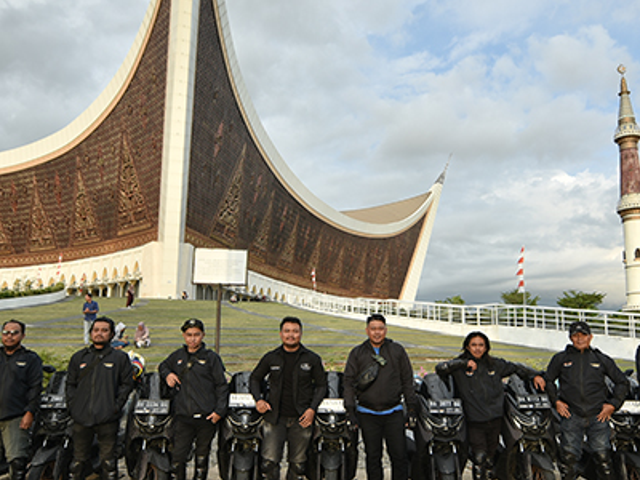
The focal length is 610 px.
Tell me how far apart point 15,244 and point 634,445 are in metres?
35.1

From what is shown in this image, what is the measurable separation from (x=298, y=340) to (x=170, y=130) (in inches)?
997

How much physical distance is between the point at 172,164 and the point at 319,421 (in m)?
25.4

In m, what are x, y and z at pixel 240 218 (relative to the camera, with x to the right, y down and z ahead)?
(-4.25, -1.25, 33.19)

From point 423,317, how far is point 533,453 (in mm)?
16808

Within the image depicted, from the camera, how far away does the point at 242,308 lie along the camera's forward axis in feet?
80.5

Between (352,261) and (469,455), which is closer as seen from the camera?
(469,455)

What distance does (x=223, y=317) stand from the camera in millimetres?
18998

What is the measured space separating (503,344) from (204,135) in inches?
742

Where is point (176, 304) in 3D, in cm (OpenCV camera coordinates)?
(-525, 232, 2299)

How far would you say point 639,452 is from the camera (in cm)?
427

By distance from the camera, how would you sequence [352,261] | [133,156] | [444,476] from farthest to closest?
[352,261] > [133,156] > [444,476]

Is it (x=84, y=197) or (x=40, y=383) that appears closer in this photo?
(x=40, y=383)

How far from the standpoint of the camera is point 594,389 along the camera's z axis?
13.3 ft

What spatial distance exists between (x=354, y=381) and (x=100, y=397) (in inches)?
64.2

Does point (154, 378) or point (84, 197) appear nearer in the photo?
point (154, 378)

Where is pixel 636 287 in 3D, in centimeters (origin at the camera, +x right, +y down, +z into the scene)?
(1574, 229, 3013)

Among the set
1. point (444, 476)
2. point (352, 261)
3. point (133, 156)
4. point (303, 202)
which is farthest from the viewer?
point (352, 261)

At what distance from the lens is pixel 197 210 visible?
97.1 ft

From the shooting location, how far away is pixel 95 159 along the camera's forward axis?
101ft

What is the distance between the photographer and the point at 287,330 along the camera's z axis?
393 cm

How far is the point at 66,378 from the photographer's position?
439 centimetres

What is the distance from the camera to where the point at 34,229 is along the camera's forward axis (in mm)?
33290
